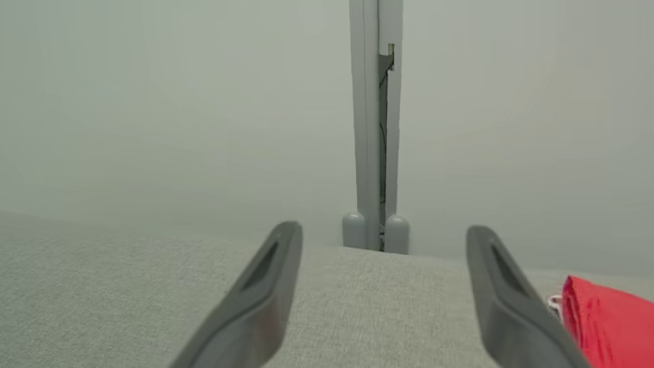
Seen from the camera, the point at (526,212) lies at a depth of 58.8 centimeters.
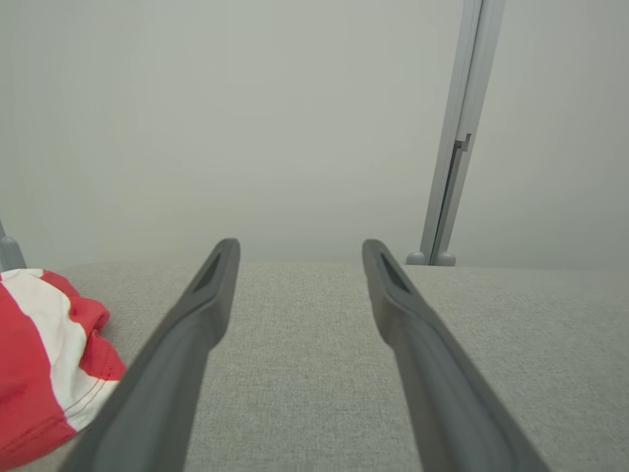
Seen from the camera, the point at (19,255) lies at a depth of 75.1 centimeters.
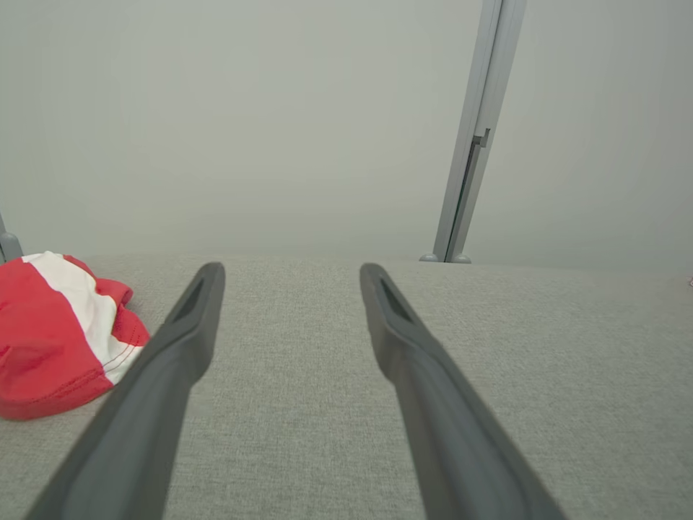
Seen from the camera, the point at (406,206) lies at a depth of 74.0 centimeters.
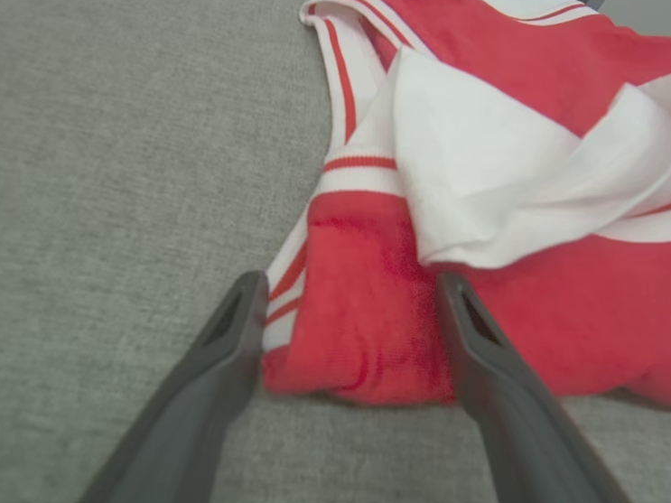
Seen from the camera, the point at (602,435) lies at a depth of 10.1 centimeters.
